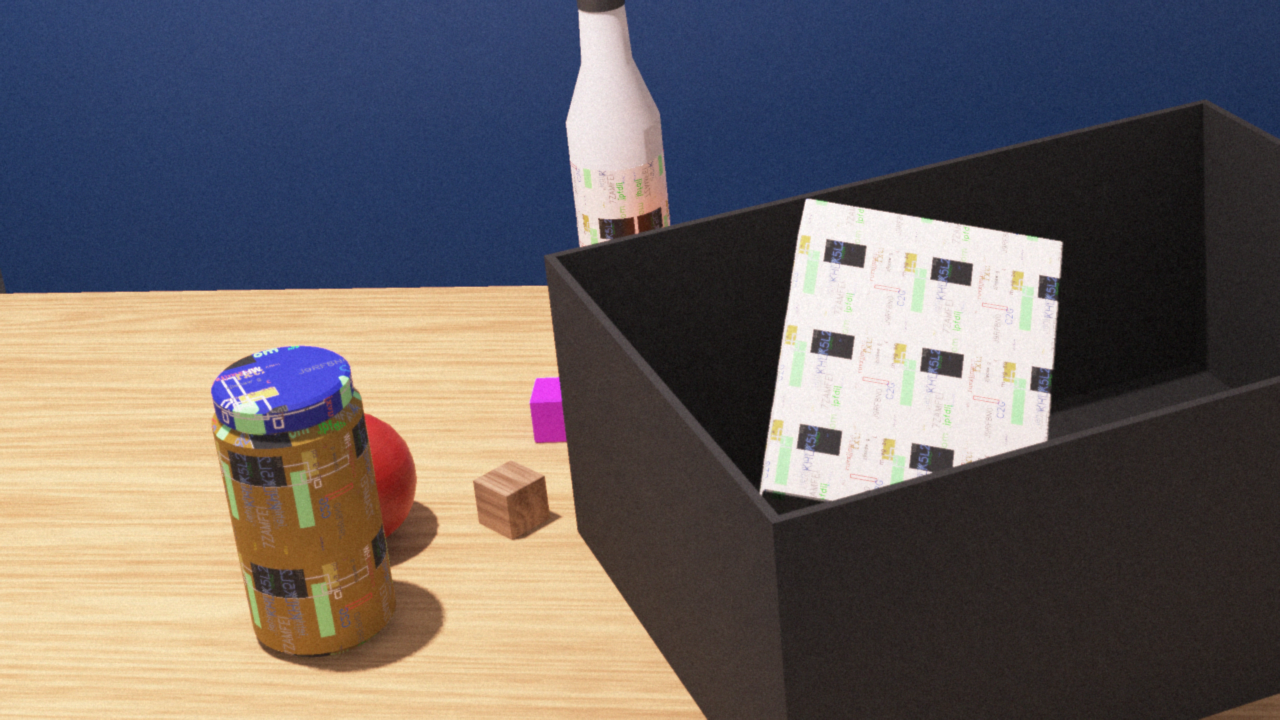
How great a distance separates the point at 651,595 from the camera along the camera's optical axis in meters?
1.114

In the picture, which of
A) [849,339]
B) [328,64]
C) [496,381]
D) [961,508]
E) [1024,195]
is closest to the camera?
[961,508]

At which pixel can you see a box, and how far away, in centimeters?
[907,352], 104.7 centimeters

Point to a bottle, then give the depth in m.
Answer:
[614,133], 1.383 m

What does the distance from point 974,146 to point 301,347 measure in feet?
2.304

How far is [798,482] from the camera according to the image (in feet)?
3.308

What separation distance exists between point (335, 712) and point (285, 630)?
0.190ft

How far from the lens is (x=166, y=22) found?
5.660ft

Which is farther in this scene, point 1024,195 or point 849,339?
point 1024,195

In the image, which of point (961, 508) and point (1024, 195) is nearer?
point (961, 508)

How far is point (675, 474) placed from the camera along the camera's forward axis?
40.16 inches

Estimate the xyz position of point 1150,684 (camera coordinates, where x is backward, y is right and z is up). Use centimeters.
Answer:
(-101.6, 23.4, -14.9)

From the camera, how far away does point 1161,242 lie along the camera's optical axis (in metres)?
1.289

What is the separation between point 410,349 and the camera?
1.454m

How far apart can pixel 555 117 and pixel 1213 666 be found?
83.1 cm

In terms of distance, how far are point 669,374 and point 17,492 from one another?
1.365 feet

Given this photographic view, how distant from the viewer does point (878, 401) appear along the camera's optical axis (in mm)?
1033

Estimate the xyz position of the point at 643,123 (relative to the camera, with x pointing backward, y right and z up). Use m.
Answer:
(-1.389, 0.002, 0.148)

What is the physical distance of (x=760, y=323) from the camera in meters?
1.215
